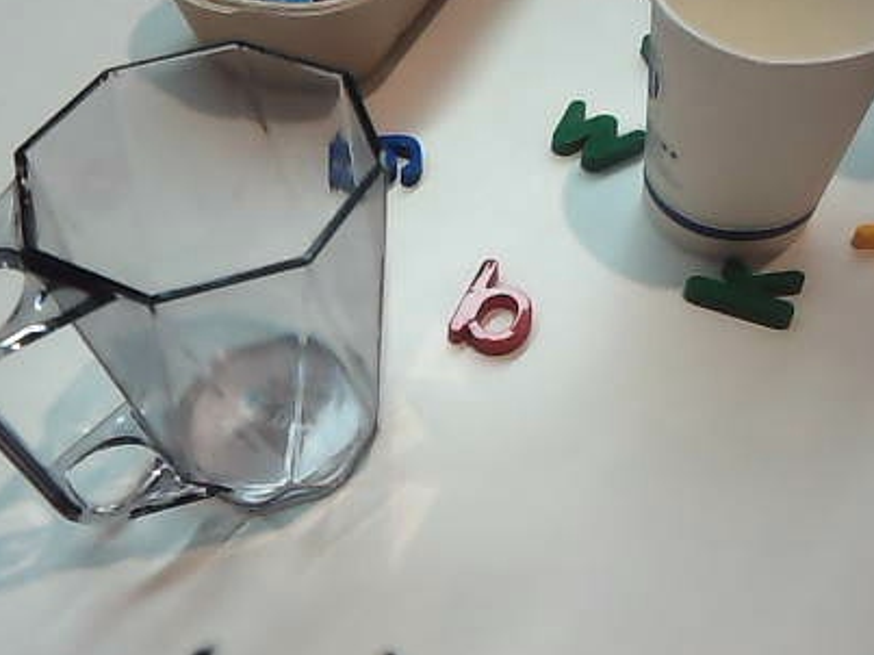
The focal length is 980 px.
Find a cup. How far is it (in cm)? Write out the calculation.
Position in the image: (788, 5)
Edges: (654, 16), (855, 131)
Size in the image = sqrt((855 - 654)^2 + (131 - 16)^2) = 232 px
True size: about 6.5 cm
Depth = focal length * true size / size in the image = 980 * 6.5 / 232 = 27.5 cm
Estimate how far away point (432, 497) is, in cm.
26.9
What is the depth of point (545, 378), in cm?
29.1
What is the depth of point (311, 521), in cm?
26.7
